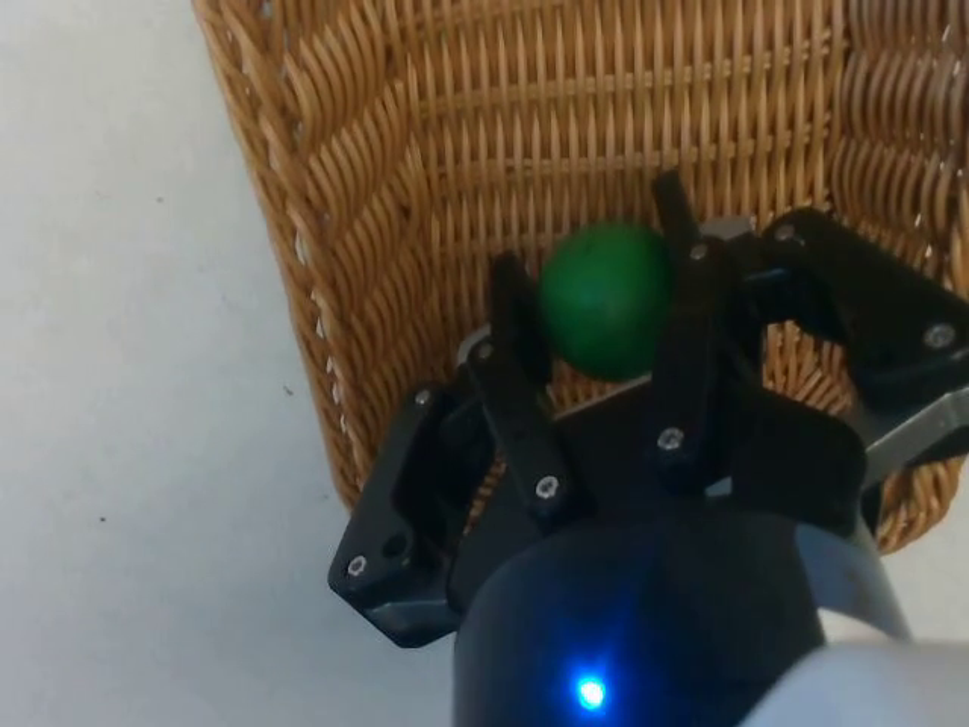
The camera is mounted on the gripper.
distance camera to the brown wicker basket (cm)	28
